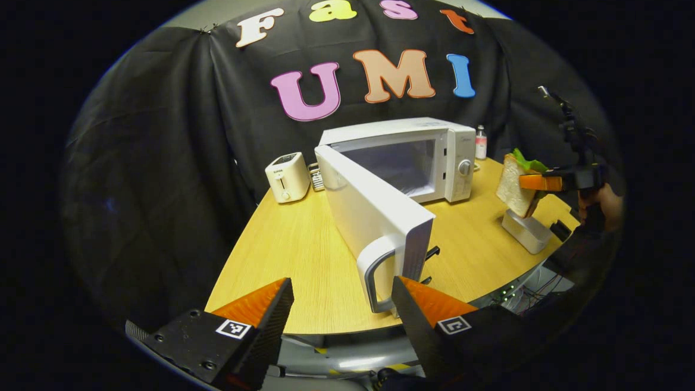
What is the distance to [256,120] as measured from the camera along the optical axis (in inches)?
28.81

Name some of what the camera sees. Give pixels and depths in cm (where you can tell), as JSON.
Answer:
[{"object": "white toaster", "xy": [285, 177], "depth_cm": 64.3}, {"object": "white microwave", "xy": [429, 155], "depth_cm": 47.4}, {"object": "small white holder", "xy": [524, 231]}]

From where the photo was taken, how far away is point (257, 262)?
432mm

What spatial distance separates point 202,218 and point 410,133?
75.1cm

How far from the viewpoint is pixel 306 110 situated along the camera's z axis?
0.73m

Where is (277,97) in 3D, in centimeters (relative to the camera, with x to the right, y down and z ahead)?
(-29.7, -48.8, 68.4)

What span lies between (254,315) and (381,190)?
0.17m

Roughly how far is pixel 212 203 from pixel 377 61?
0.96 metres

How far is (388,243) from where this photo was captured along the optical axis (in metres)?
0.16

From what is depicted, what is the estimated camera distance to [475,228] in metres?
0.39

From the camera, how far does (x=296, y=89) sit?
673mm

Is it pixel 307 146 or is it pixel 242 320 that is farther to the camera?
pixel 307 146

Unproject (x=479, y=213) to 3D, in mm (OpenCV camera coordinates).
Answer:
(370, 52, 435)

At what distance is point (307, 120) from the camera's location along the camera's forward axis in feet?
2.47

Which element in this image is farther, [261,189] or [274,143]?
[261,189]

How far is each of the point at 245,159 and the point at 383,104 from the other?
0.70 meters

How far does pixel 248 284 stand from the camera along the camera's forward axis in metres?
0.36

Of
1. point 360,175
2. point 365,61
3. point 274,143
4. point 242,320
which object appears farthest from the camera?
point 274,143
